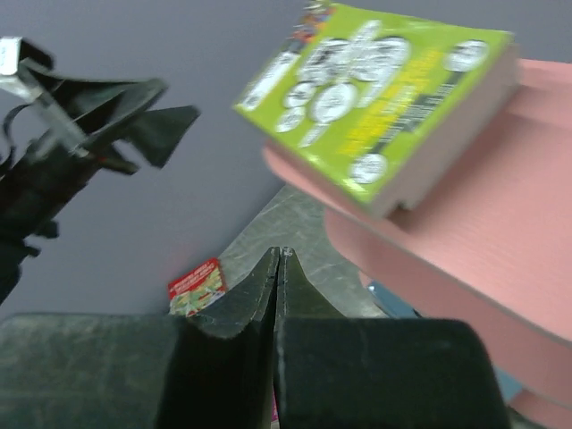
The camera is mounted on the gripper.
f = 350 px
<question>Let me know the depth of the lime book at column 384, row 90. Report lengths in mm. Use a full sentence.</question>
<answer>The z-distance from the camera to the lime book at column 384, row 90 is 245 mm.</answer>
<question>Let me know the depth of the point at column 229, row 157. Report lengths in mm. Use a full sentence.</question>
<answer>The z-distance from the camera to the point at column 229, row 157 is 774 mm.</answer>
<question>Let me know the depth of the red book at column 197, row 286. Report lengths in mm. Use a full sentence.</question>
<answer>The z-distance from the camera to the red book at column 197, row 286 is 786 mm.</answer>
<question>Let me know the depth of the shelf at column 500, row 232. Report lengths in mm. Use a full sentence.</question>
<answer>The z-distance from the camera to the shelf at column 500, row 232 is 209 mm.</answer>
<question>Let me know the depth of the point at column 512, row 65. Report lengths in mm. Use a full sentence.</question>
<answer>The z-distance from the camera to the point at column 512, row 65 is 228 mm.</answer>
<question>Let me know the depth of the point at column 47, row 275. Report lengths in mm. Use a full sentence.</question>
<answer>The z-distance from the camera to the point at column 47, row 275 is 648 mm.</answer>
